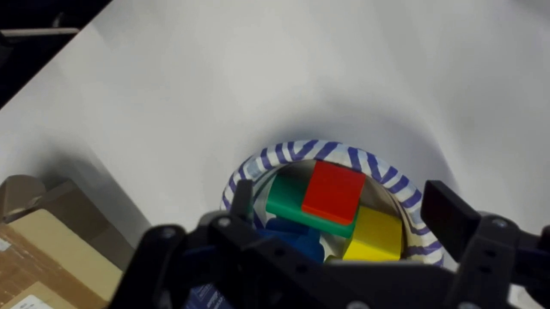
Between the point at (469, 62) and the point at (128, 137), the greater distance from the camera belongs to the point at (128, 137).
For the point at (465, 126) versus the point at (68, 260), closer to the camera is the point at (465, 126).
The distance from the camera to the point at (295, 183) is 22.2 centimeters.
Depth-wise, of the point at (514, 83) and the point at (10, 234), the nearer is the point at (514, 83).
